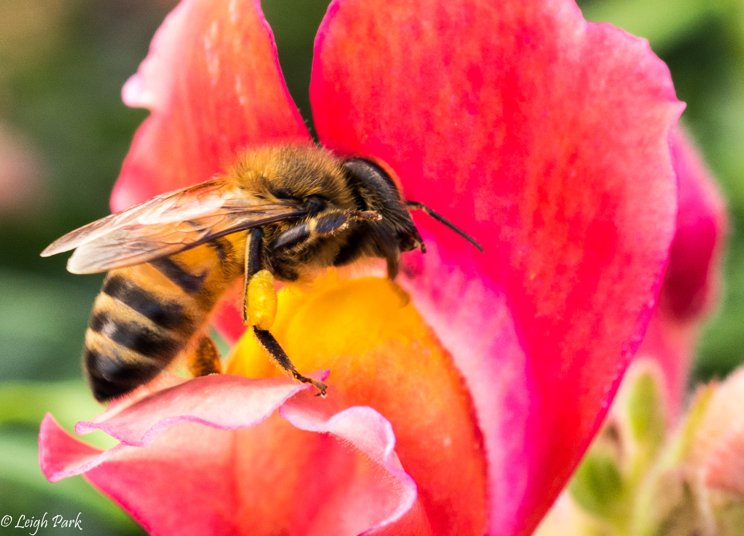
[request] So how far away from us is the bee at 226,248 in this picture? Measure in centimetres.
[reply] 4.9 centimetres.
